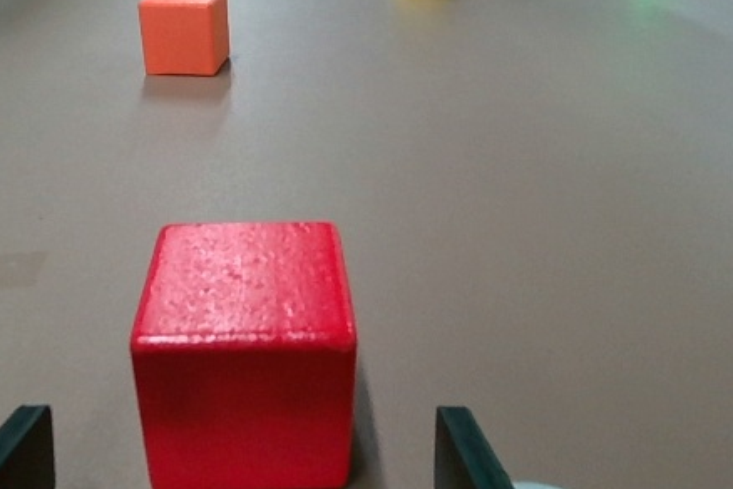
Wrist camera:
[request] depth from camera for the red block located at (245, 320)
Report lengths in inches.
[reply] 5.7 inches
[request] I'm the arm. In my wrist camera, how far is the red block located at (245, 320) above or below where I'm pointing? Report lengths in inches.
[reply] up: 1.2 inches
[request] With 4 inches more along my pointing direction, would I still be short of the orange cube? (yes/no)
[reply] yes
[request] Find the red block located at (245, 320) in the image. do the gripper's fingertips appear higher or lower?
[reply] lower
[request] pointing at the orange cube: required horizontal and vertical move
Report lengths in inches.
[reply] left: 2.3 inches / up: 5.6 inches
